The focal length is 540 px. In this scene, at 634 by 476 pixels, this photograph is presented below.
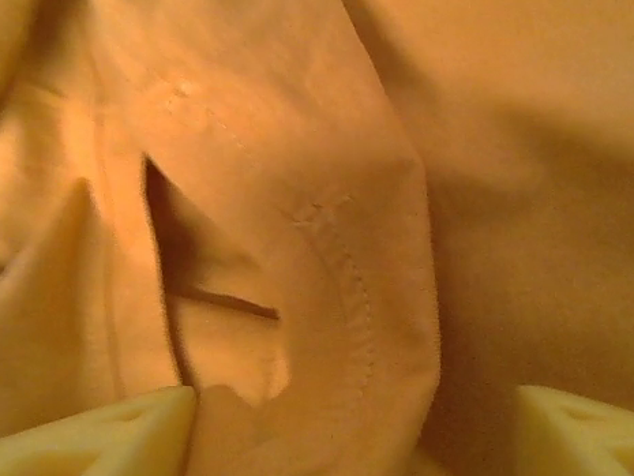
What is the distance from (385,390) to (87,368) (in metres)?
0.079

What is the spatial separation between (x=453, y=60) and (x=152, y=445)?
8.5cm

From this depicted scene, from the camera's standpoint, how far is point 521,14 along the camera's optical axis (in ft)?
0.324

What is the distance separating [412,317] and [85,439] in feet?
0.177

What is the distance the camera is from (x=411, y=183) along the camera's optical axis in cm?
9.8

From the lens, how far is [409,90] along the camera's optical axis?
10.8cm

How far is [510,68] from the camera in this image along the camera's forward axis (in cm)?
9.9

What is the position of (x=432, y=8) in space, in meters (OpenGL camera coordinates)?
(0.023, 0.046, -0.103)

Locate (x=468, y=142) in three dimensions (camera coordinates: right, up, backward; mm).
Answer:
(30, 19, -104)

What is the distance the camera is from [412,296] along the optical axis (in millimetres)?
96

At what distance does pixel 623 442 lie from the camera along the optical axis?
0.228 feet

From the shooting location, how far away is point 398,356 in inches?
3.74

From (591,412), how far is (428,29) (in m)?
0.075

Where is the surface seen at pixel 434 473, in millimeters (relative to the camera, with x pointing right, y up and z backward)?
(24, -49, -112)

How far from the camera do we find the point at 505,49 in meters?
0.100

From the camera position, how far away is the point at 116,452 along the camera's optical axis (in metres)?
0.072

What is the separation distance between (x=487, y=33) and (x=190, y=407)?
0.088 meters
